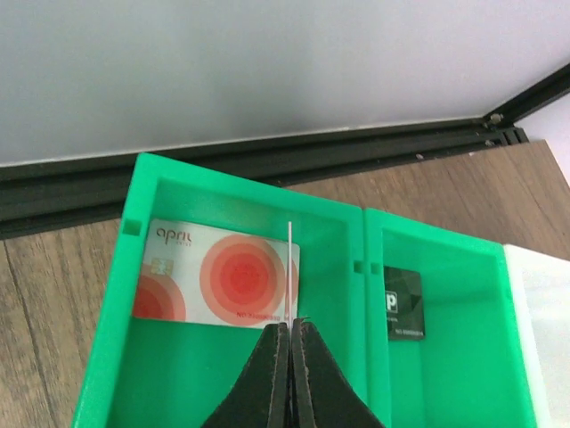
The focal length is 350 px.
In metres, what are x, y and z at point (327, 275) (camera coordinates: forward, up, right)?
(0.200, -0.034, 0.022)

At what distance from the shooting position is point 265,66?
24.2 cm

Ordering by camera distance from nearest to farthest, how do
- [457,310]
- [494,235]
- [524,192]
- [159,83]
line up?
1. [159,83]
2. [457,310]
3. [494,235]
4. [524,192]

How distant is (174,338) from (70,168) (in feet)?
0.50

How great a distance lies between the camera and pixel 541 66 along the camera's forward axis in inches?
16.42

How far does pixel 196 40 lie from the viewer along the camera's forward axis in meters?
0.20

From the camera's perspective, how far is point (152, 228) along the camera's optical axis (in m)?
0.19

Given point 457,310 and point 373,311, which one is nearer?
point 373,311

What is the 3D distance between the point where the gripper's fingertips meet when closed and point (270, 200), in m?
0.09

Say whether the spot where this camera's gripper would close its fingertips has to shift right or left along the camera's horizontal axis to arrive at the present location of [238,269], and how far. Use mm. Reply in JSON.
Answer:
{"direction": "left", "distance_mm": 31}

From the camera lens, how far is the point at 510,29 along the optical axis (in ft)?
1.01

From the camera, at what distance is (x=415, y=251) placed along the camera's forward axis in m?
0.24

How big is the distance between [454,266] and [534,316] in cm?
13.0

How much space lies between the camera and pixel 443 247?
225 millimetres

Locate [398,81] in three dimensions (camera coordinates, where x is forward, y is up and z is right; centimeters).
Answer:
(33.1, 12.9, 10.5)

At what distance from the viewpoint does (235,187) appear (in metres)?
0.17

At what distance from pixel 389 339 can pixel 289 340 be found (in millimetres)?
200

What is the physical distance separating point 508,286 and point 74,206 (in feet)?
0.96

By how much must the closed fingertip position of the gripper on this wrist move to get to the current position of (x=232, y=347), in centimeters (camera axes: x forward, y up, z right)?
(11.9, -4.5, -3.5)

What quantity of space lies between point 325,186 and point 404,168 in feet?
0.33

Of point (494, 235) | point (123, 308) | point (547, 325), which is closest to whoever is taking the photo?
point (123, 308)

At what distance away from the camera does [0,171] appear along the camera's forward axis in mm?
228

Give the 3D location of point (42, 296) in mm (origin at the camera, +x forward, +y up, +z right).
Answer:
(186, -43, -133)

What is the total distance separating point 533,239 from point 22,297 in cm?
48.3

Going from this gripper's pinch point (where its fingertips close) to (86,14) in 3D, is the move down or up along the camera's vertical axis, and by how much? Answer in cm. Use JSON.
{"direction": "up", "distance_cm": 12.8}

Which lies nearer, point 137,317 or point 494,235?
point 137,317

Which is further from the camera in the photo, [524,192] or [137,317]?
[524,192]
